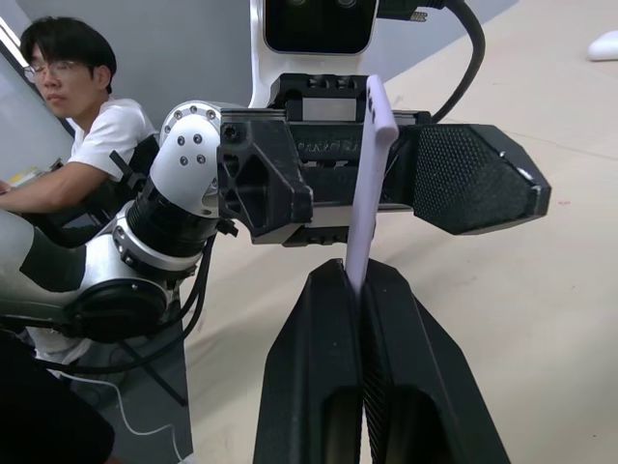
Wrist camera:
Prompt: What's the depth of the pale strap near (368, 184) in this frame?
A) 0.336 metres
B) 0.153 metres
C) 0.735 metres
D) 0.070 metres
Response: D

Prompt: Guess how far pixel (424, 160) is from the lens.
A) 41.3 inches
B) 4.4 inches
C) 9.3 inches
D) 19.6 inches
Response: B

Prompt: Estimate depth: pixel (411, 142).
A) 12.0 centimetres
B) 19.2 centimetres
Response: A

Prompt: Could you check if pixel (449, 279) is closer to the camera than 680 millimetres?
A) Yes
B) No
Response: A

